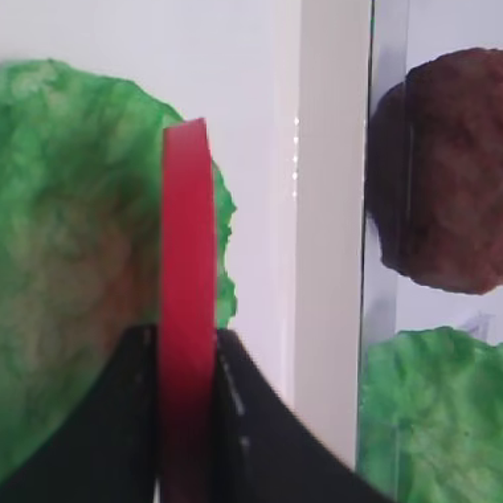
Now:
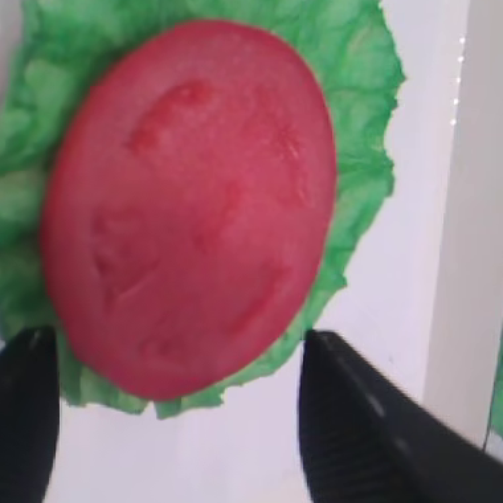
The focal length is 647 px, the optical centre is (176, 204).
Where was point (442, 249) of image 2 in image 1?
[296, 352]
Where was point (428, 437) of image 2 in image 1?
on the gripper
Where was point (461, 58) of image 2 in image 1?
[295, 175]
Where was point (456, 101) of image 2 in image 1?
[295, 213]
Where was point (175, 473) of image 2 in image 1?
out of view
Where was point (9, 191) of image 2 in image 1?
out of view
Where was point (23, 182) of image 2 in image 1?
out of view
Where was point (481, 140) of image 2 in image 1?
[320, 249]
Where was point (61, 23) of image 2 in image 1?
out of view
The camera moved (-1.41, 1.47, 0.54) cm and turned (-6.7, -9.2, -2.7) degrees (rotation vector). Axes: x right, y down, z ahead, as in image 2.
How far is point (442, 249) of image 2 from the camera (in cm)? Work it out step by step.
Same point in image 1: (296, 352)
Lens distortion: small
With the camera's turn undone = (296, 352) rotated by (6.7, 9.2, 2.7) degrees = (398, 287)
Shift in x = 398 − 442 = -44 px
Pixels from centre = 398 − 176 = 222 px
Depth = (focal length × move right − pixels from centre × move ahead) / shift = (647 × (-1.41) − 222 × 0.54) / (-44) = (-912.27 − 119.88) / (-44) = -1032.15 / (-44) = 23.5 cm
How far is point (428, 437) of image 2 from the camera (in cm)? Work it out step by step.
Same point in image 1: it moves with the camera, so can't triangulate
Depth ≈ 8.1 cm
